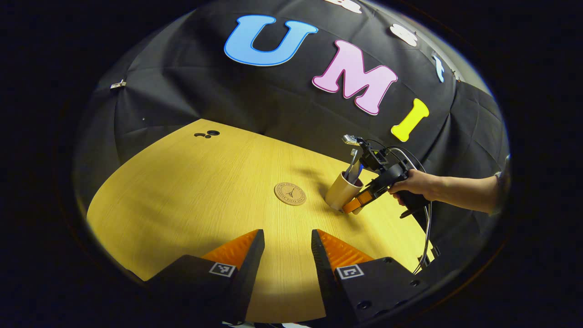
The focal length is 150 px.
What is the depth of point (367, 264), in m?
0.069
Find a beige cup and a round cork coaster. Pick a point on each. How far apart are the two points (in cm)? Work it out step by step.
Beige cup: pixel (343, 190), depth ≈ 38.0 cm
Round cork coaster: pixel (290, 194), depth ≈ 39.4 cm
Difference in the image plane ≈ 14.6 cm
Depth difference = 39.4 − 38.0 = 1.4 cm
Straight-line distance = √(difference in the image plane² + depth difference²) = √(14.6² + 1.4²) = 14.7 cm
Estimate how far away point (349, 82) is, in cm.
47.3
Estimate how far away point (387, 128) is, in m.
0.619
